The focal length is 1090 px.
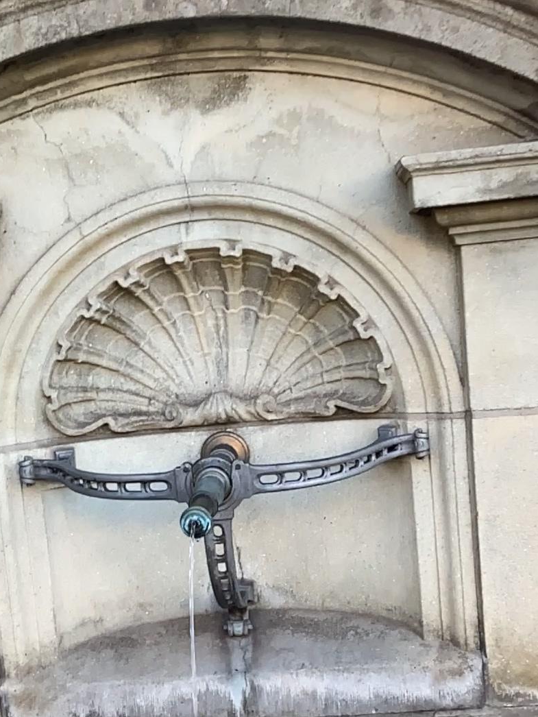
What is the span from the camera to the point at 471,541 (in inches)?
78.5

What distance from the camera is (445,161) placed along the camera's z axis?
1.89m

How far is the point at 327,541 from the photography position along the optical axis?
6.91 feet

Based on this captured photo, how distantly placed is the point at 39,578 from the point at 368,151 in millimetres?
1002

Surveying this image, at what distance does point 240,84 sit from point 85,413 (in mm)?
672

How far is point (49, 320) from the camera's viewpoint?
2.02m

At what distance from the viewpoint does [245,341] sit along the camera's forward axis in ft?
6.89

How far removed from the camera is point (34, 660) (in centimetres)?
207

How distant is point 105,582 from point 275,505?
364 mm

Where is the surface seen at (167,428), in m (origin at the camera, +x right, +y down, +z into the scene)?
(-0.20, 0.14, 2.12)

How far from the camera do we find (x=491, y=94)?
1.90m

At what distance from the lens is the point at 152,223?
199 cm

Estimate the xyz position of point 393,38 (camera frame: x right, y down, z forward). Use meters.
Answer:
(0.21, -0.53, 1.88)

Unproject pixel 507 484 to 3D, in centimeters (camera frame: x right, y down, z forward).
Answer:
(43, 23, 197)

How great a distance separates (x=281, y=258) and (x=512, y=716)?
0.95 meters

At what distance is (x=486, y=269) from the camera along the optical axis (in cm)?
194
